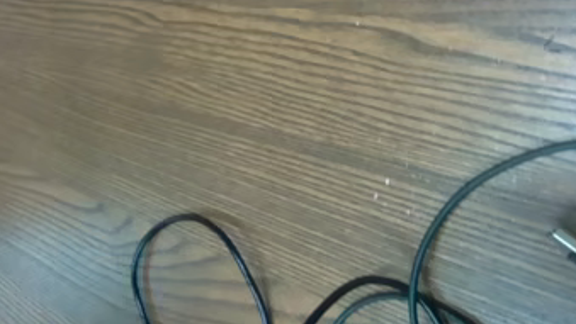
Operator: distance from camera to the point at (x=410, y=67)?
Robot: 29.0 cm
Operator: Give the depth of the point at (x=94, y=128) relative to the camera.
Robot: 44.6 cm
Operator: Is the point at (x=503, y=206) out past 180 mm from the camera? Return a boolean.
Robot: True
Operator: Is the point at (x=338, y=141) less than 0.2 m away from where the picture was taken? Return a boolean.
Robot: False
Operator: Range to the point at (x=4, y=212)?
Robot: 53.8 cm
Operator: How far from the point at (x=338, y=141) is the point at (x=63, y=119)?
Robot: 27.3 cm
